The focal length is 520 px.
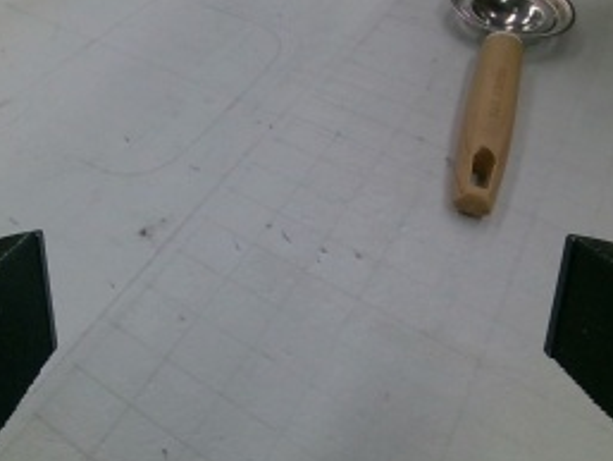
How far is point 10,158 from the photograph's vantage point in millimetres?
230

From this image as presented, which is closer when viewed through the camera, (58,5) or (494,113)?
(494,113)

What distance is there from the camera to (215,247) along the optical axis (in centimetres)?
21.2

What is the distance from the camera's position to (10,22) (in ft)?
0.98

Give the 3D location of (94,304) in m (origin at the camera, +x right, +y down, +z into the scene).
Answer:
(-0.081, 0.028, 0.190)

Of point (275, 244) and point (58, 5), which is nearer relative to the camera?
point (275, 244)

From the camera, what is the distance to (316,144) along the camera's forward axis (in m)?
0.26

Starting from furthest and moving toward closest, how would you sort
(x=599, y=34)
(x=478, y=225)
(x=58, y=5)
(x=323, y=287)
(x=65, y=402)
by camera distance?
(x=599, y=34) → (x=58, y=5) → (x=478, y=225) → (x=323, y=287) → (x=65, y=402)

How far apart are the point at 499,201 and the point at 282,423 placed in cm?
14.2

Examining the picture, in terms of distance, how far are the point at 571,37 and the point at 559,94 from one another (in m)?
0.07

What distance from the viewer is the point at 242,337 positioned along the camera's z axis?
18.9cm

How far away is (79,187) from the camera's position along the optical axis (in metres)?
0.22

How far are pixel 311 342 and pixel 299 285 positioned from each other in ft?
0.08

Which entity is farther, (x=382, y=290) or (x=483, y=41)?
(x=483, y=41)

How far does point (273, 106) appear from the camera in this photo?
0.890 ft

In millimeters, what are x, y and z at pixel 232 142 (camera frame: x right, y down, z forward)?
(-37, -43, 252)

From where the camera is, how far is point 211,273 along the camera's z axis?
205 mm

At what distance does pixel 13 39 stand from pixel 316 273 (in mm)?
234

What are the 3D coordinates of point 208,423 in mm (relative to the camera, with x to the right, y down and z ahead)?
(-33, 64, 169)

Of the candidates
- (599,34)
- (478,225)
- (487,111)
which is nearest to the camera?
(478,225)

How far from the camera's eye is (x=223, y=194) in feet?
0.76

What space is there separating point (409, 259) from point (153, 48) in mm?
191
